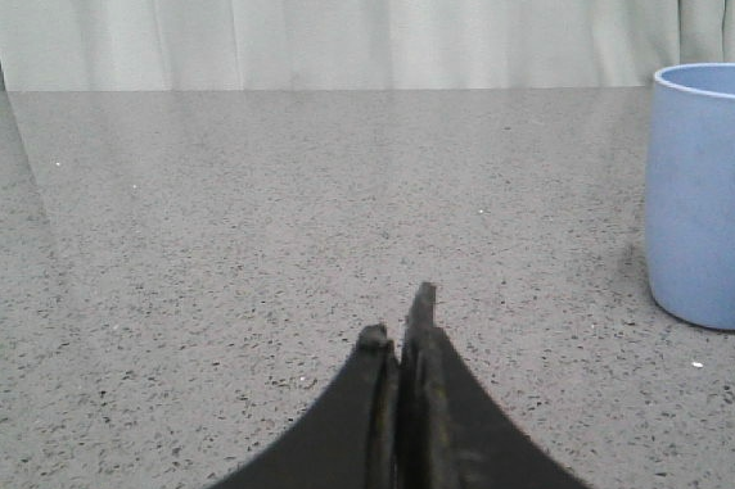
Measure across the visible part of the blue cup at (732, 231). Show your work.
Physical size ≈ 12.1 cm
Edge pixels: (732, 63), (732, 329)
Size in the image = 329 - 63 = 266 px
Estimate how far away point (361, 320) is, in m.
0.291
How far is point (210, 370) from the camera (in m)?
0.258
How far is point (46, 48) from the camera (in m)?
0.752
